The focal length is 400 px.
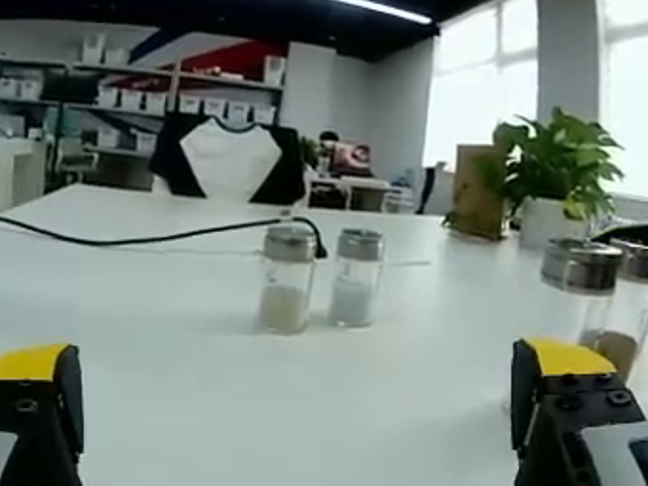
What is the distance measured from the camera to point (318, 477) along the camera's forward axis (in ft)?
0.589

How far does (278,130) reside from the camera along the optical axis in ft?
4.123

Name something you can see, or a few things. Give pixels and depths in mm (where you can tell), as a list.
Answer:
- white table (154, 367): 254 mm
- potted plant (550, 168): 850 mm
- black cable (135, 242)

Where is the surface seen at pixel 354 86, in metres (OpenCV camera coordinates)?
(0.442, -2.163, 5.293)

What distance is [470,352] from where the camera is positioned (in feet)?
1.133

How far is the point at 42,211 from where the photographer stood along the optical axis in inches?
24.24

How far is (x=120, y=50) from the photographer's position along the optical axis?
13.906 feet

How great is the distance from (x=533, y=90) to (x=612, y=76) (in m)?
0.821

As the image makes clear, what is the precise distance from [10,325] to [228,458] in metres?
0.205

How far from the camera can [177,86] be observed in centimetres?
448.6

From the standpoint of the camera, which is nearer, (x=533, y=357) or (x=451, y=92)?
(x=533, y=357)

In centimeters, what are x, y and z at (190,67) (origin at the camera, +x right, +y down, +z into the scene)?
(-171.4, -222.2, 461.5)

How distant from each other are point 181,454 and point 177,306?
20.6cm

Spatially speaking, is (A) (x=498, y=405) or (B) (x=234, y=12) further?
(B) (x=234, y=12)

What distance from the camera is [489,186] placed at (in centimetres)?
99.2

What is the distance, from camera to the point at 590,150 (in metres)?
0.802

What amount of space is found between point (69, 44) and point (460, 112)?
190.16 inches

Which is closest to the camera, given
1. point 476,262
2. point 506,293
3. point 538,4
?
point 506,293
